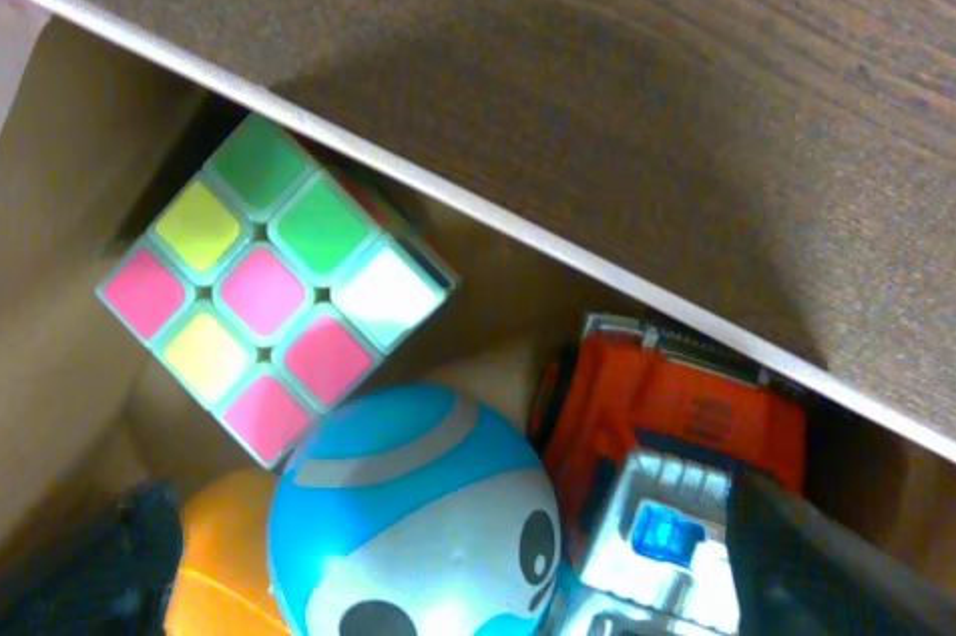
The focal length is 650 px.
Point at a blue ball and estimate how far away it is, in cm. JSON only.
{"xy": [412, 518], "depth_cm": 11.7}
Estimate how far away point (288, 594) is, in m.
0.118
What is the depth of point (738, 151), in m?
0.184
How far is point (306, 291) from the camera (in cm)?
14.1
